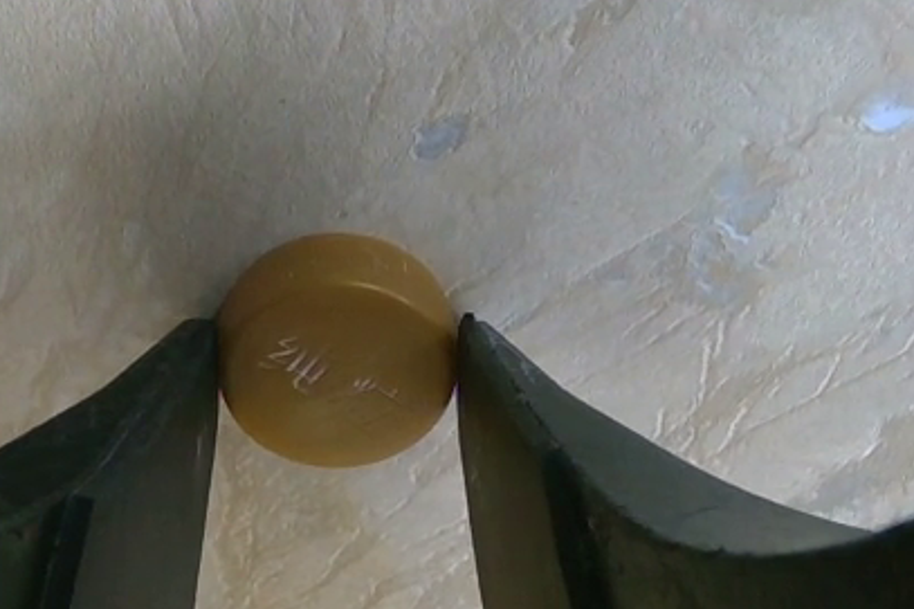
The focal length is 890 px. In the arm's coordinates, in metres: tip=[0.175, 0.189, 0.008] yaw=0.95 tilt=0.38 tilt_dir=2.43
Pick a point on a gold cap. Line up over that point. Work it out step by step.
Gold cap: pixel (337, 324)
Where the gripper would land: (335, 337)
Offset right in the picture: about 0.001 m
Offset up in the picture: about 0.011 m
Picture right, in the arm's axes = (cos(yaw), sin(yaw)) = (cos(0.95), sin(0.95)) = (0.582, 0.813)
Picture up, in the arm's axes = (-sin(yaw), cos(yaw)) = (-0.813, 0.582)
Move = offset right * picture right + offset up * picture up = 0.001 * (0.582, 0.813) + 0.011 * (-0.813, 0.582) = (-0.008, 0.007) m
New position = tip + move = (0.175, 0.189) + (-0.008, 0.007) = (0.167, 0.196) m
Length of the move = sqrt((-0.008)^2 + 0.007^2) = 0.011 m
Lined up already (within 0.02 m)? 0.011 < 0.02, so yes
